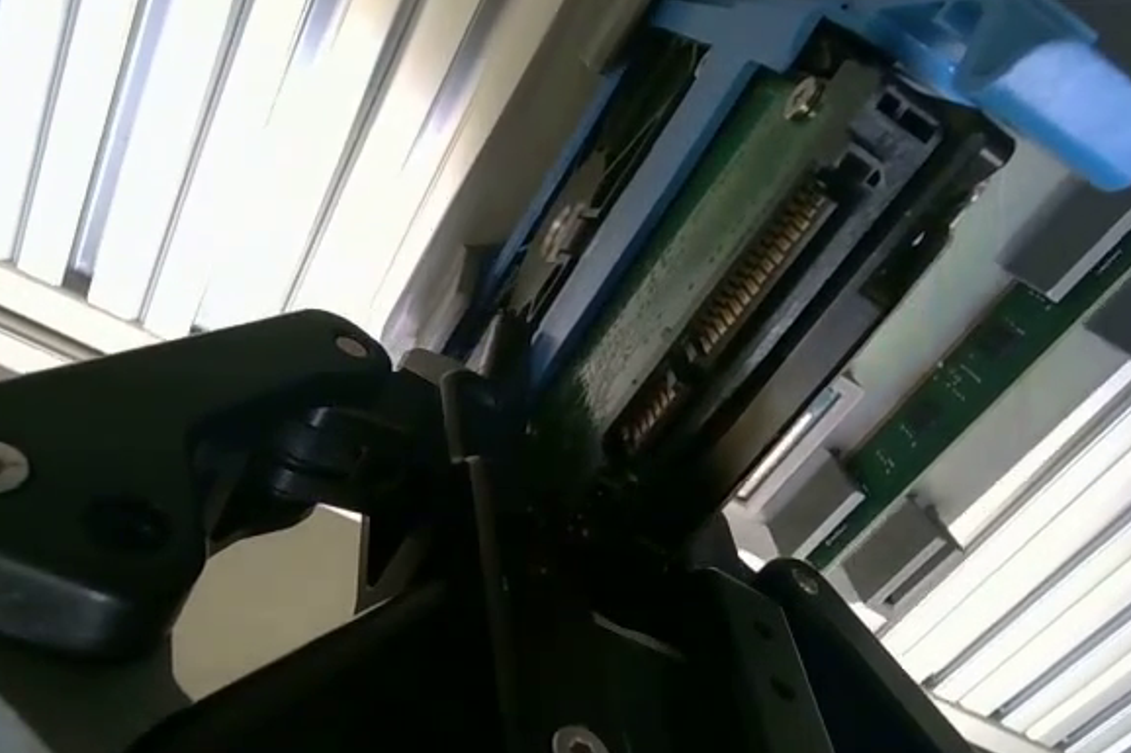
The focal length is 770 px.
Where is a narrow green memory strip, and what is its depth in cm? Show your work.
Position in the image: (1024, 321)
Opposite edges: (947, 354), (994, 402)
Size in the image = √((994 - 947)² + (402 - 354)²) = 67 px
True size ≈ 2.1 cm
Distance from the camera = focal length · true size / size in the image = 770 · 2.1 / 67 = 24.1 cm
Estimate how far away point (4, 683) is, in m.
0.057
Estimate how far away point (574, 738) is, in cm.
6.4
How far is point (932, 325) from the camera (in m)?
0.238
